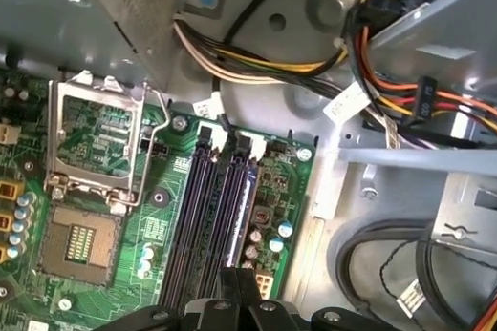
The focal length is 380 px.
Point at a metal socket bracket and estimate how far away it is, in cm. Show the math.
Pixel: (63, 177)
Edge pixels: (49, 134), (153, 144)
Size in pixels = √((153 − 49)² + (144 − 134)²) = 104 px
Actual size ≈ 5.4 cm
Distance from the camera = focal length × actual size / size in pixels = 380 × 5.4 / 104 = 19.7 cm
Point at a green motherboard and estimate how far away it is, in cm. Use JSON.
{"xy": [14, 268], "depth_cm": 21.5}
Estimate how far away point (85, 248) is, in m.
0.215
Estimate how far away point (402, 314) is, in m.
0.233
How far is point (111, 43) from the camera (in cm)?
11.8
